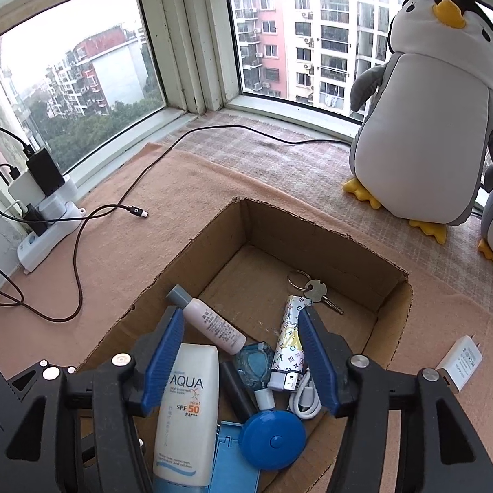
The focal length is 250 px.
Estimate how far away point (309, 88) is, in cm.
37.5
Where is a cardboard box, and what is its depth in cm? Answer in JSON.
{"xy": [390, 330], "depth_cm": 15.4}
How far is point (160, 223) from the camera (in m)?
0.302
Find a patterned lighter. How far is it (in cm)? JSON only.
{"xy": [290, 342], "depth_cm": 18.3}
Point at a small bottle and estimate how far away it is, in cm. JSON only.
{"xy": [212, 324], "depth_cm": 18.6}
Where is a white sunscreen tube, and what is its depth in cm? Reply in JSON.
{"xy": [186, 416], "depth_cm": 14.5}
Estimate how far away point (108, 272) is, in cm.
26.8
